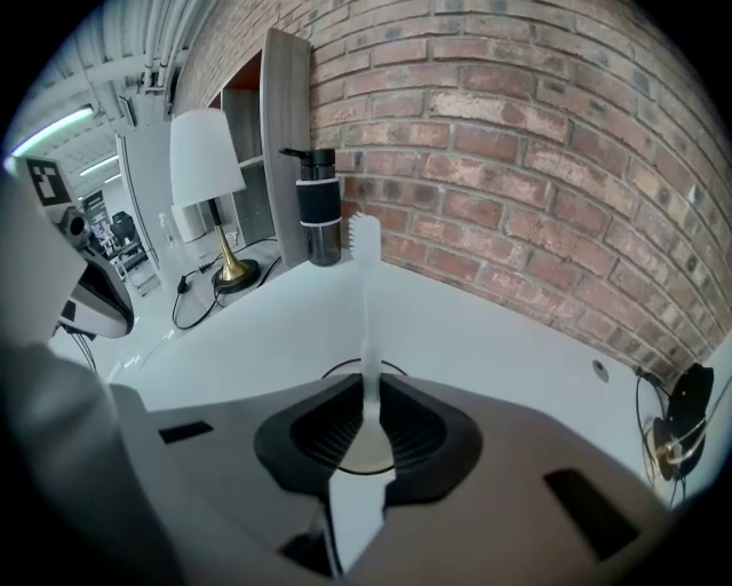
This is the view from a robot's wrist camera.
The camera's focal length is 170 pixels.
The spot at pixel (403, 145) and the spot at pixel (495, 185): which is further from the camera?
the spot at pixel (403, 145)
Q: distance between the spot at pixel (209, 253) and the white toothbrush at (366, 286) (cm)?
~63 centimeters
